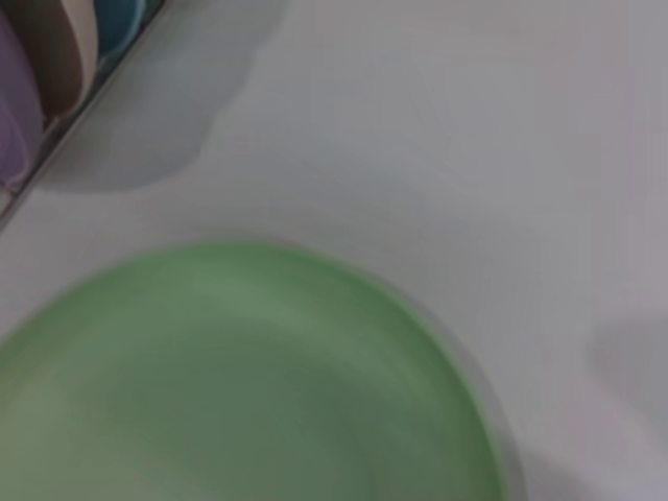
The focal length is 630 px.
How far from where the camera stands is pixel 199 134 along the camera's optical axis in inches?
10.92

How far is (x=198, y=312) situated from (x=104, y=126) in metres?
0.096

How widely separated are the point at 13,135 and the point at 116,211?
64 millimetres

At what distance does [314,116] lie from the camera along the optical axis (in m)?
0.281

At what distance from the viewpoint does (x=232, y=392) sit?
0.240 m

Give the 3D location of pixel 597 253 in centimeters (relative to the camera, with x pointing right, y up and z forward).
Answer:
(10.5, 0.0, 26.0)

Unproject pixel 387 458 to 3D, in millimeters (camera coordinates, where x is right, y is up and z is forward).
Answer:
(17, -75, 231)

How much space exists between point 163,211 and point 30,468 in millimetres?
108

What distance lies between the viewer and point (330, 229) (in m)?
0.264

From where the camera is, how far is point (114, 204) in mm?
266

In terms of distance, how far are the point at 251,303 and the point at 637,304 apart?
15.3cm

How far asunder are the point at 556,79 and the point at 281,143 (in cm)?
12.7

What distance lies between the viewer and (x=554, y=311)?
252mm

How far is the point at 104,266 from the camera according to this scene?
0.846 feet

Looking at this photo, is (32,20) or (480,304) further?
(480,304)

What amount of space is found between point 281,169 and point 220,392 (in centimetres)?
9.7

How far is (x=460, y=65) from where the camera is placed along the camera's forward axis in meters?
0.291

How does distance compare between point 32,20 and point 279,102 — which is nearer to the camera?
point 32,20

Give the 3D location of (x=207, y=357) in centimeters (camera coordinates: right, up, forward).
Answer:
(-5.2, -4.1, 24.4)

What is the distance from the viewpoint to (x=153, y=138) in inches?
10.89
